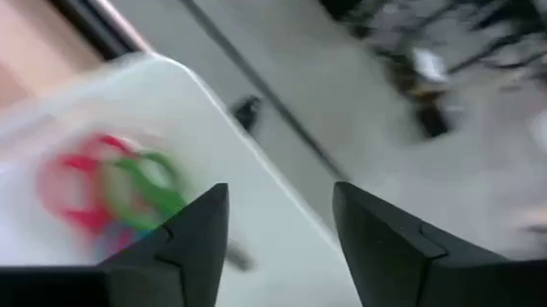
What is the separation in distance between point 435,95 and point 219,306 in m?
3.140

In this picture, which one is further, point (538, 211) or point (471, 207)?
point (538, 211)

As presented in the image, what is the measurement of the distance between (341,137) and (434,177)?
1073 mm

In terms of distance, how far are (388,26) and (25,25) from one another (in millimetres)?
3284

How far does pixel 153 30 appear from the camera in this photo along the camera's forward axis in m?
1.476

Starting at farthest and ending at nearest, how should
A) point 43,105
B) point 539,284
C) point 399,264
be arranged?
point 43,105, point 399,264, point 539,284

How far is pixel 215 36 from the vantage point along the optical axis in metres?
1.739

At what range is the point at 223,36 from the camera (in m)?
1.757

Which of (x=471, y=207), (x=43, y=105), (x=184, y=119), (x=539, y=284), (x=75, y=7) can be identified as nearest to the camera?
(x=539, y=284)

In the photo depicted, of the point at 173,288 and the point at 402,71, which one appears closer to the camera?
the point at 173,288

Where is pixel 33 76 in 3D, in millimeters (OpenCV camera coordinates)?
(-152, -49, 194)

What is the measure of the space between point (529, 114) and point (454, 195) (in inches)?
128.69

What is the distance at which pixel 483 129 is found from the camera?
12.560 feet

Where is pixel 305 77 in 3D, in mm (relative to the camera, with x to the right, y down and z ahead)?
(202, -490, 2065)

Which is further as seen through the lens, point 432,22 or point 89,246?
point 432,22

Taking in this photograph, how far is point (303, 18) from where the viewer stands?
2299 mm

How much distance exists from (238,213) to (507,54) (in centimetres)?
333.3

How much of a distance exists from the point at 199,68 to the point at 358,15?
1.599 meters

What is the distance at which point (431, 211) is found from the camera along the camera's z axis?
94.96 inches

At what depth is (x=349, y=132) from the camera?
2153 mm

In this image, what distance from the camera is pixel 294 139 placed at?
1872 mm

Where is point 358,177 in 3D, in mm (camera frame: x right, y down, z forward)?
(527, 151, 2015)

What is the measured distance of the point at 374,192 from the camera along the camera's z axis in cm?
206.1
